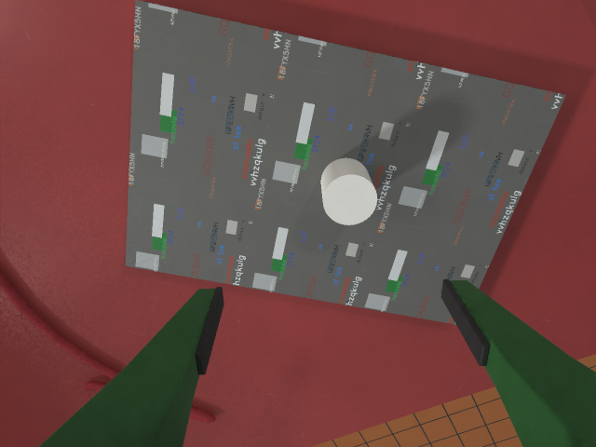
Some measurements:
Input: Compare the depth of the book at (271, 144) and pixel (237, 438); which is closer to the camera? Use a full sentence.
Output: When the book at (271, 144) and pixel (237, 438) are compared by distance to the camera, the closer is the book at (271, 144).
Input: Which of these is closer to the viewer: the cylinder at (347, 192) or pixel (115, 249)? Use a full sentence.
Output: When the cylinder at (347, 192) and pixel (115, 249) are compared by distance to the camera, the closer is the cylinder at (347, 192).
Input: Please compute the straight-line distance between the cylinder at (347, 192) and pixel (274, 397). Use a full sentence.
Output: The distance from the cylinder at (347, 192) to pixel (274, 397) is 17.9 centimetres.
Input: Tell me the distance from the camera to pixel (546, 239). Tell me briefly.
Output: Pixel (546, 239) is at a depth of 25.0 centimetres.
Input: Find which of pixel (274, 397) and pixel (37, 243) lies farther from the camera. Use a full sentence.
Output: From the camera's viewpoint, the farther of pixel (274, 397) and pixel (37, 243) is pixel (274, 397).
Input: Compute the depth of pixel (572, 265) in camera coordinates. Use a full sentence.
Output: In this image, the depth of pixel (572, 265) is roughly 25.7 centimetres.
